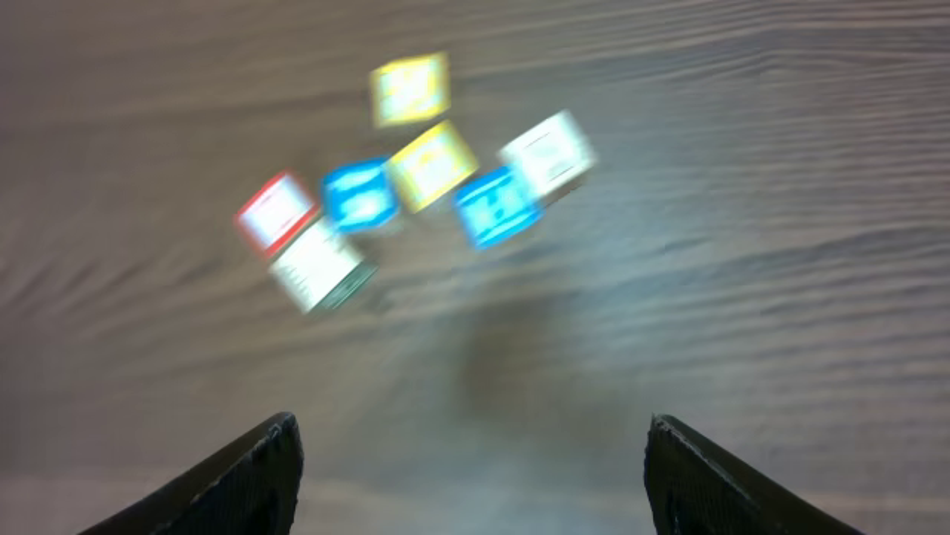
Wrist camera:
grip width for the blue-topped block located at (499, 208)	0.03 meters.
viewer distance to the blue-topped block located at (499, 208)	0.22 meters.
